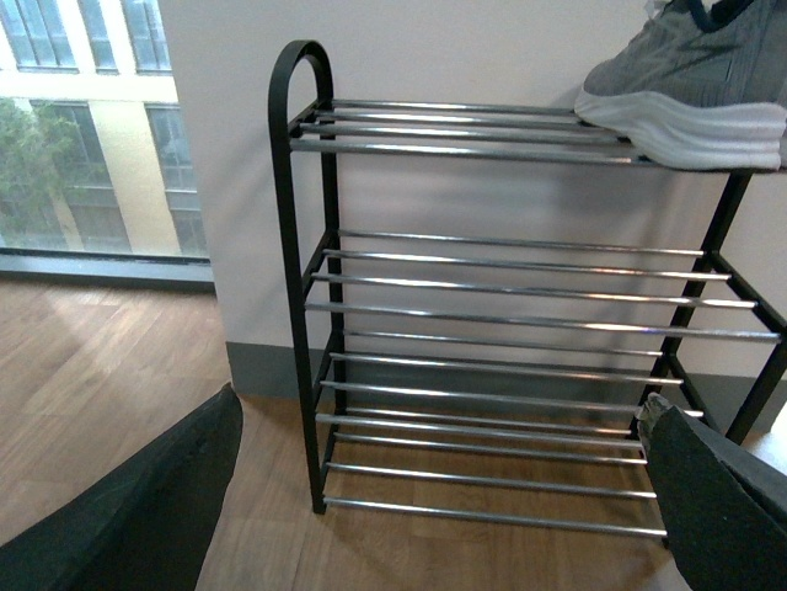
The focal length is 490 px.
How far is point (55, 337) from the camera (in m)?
1.013
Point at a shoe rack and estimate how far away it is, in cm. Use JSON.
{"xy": [375, 411], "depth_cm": 79.6}
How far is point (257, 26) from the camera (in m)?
0.525
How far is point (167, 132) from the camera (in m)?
1.115
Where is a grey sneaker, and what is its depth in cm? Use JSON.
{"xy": [695, 91], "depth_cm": 30.9}
